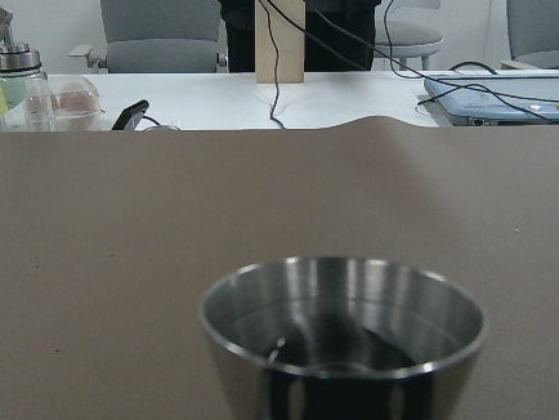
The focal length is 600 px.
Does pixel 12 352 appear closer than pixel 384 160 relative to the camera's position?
Yes

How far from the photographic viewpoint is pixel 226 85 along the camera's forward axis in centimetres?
113.8

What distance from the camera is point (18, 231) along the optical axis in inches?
15.08

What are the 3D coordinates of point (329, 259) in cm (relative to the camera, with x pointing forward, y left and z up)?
(20.9, -1.7, -1.7)

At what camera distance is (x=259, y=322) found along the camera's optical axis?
0.654 feet

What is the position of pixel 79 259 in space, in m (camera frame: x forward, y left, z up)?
(0.353, 0.117, -0.029)

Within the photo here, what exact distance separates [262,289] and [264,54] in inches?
38.78

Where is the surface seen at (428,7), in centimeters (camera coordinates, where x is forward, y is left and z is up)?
(199.9, -50.5, 68.9)

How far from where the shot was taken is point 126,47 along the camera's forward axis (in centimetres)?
219.4

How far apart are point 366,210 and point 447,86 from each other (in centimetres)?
67.5

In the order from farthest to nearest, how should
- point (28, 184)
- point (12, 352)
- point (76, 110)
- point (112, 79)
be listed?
1. point (112, 79)
2. point (76, 110)
3. point (28, 184)
4. point (12, 352)

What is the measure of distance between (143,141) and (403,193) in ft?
0.790

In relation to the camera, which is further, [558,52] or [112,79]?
[558,52]

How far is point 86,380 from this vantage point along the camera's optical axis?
0.861 feet

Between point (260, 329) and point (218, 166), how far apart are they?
0.298 metres

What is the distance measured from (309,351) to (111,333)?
0.132m

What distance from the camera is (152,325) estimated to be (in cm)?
29.8

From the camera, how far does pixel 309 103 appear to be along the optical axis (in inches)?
40.56

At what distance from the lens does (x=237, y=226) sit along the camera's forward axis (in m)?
0.392

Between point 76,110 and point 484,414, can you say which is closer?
point 484,414

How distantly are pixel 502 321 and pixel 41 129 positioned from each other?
0.498 metres

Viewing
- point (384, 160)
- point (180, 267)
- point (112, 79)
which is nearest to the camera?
point (180, 267)

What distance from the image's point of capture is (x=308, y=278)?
8.14 inches
